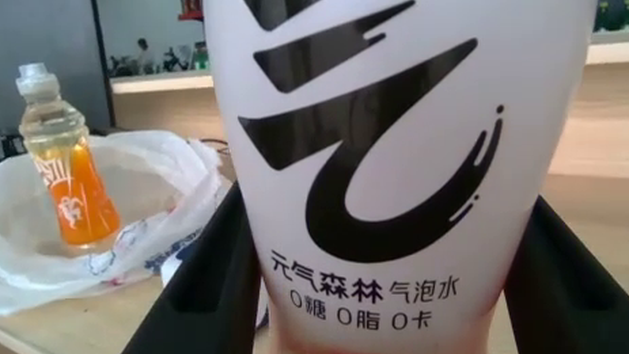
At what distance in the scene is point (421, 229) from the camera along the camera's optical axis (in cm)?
7.4

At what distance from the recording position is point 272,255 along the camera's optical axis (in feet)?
0.294

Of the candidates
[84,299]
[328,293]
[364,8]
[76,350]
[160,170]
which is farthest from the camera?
[160,170]

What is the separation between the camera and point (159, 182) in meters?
0.679

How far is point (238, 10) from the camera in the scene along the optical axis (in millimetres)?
68

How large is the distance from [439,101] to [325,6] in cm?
2.1

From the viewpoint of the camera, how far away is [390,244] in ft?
0.248

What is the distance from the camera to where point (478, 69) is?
6.2 cm

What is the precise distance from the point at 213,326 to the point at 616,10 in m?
2.035

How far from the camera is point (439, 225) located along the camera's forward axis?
7.4 cm

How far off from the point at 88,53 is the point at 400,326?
0.945 meters

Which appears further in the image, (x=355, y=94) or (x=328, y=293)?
(x=328, y=293)

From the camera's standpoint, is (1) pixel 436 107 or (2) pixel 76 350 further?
(2) pixel 76 350

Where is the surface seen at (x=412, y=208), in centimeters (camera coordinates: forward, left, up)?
(7.2, -1.6, -0.5)

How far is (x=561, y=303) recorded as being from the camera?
7.7 centimetres

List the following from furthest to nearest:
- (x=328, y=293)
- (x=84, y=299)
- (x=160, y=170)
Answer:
(x=160, y=170) → (x=84, y=299) → (x=328, y=293)

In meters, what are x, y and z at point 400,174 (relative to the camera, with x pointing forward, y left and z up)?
(0.069, -0.014, 0.000)

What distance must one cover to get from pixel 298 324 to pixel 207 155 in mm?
556

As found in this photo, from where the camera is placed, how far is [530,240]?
9.2 centimetres

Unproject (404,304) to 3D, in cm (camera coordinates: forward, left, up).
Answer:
(8.2, -1.7, -2.4)

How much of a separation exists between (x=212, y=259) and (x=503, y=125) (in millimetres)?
63

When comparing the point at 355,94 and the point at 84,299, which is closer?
the point at 355,94
